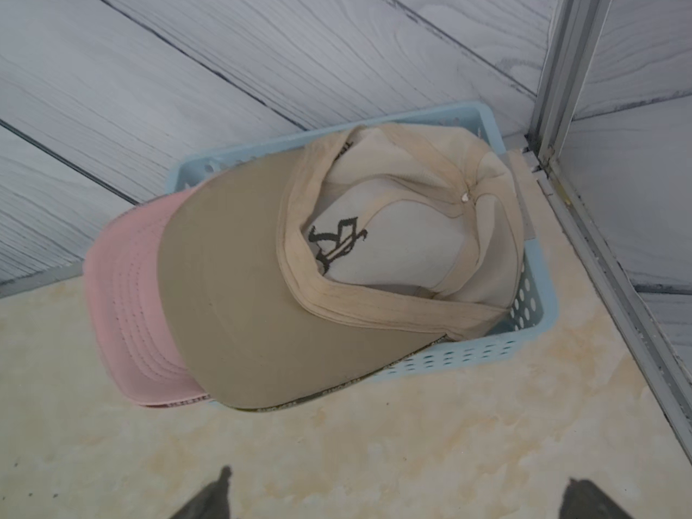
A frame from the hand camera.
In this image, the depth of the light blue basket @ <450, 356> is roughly 0.261 m.
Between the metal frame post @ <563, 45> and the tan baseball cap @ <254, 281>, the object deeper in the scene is the metal frame post.
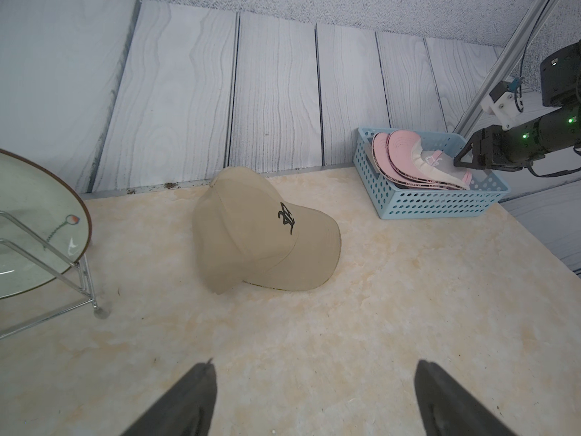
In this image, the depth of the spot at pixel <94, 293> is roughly 0.320 m.
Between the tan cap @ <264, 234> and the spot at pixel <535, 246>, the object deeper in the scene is the spot at pixel <535, 246>.
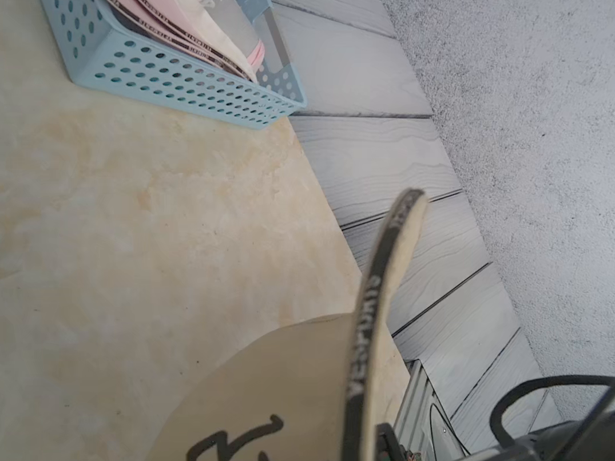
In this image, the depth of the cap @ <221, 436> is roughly 0.130 m.
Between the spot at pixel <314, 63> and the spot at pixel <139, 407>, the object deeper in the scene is the spot at pixel <314, 63>.
